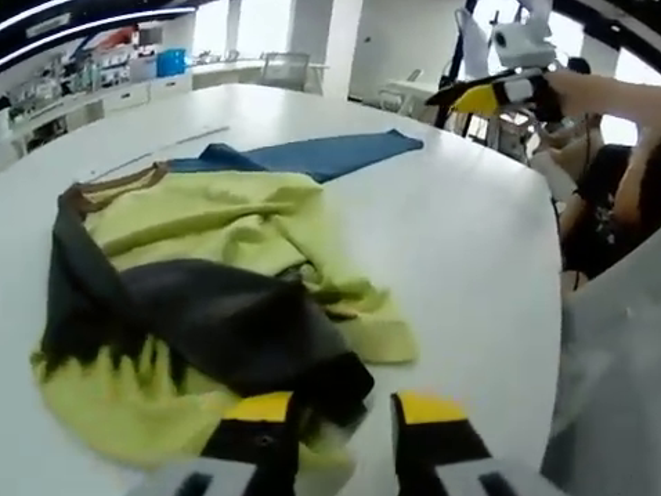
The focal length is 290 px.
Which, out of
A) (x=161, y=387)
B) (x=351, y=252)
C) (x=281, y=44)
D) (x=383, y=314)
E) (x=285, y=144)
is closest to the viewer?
(x=161, y=387)

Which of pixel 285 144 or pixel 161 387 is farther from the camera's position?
pixel 285 144

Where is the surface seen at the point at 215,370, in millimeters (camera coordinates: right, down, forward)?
(-51, 52, 111)

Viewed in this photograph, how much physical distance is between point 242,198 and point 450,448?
0.26 meters

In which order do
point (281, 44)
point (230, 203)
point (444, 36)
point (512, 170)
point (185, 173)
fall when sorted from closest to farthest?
point (230, 203), point (185, 173), point (512, 170), point (444, 36), point (281, 44)

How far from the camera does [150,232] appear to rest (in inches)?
8.43

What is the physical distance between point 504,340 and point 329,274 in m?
0.14

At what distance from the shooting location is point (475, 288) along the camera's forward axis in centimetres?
21.8

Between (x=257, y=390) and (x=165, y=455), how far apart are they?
5.8 cm

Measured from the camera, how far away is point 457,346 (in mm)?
172

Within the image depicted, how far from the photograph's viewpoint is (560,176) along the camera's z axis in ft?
4.17

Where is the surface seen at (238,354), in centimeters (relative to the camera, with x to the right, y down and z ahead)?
(-4.0, 4.6, 11.6)

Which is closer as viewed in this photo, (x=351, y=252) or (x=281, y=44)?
(x=351, y=252)

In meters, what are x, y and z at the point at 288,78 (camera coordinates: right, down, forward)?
(-0.430, -1.700, 2.531)

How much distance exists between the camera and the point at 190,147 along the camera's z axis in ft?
1.33

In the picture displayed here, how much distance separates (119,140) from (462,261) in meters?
0.64

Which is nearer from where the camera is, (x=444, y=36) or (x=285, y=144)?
(x=285, y=144)

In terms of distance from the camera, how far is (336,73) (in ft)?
13.12

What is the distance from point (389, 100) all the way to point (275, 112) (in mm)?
2776

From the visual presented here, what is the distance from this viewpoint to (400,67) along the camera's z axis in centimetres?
420.8

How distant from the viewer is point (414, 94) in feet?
6.53

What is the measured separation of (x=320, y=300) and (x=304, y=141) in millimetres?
341

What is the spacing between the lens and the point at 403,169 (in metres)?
0.40
